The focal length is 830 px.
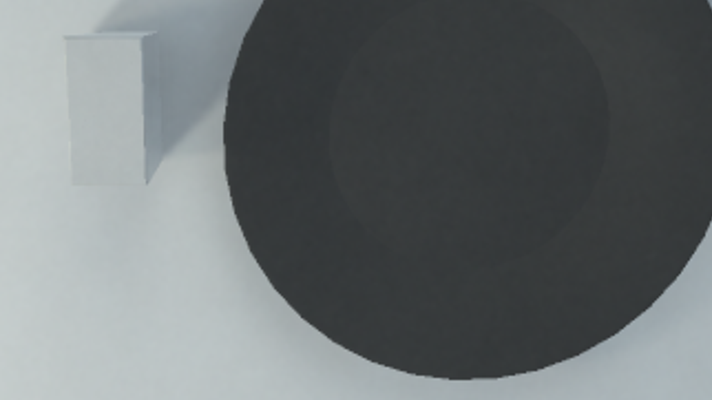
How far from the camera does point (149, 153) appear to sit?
0.351 metres

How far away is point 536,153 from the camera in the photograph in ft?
1.386

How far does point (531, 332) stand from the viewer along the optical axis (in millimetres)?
430

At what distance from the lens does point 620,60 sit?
0.413 m

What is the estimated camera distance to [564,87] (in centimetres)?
41.7
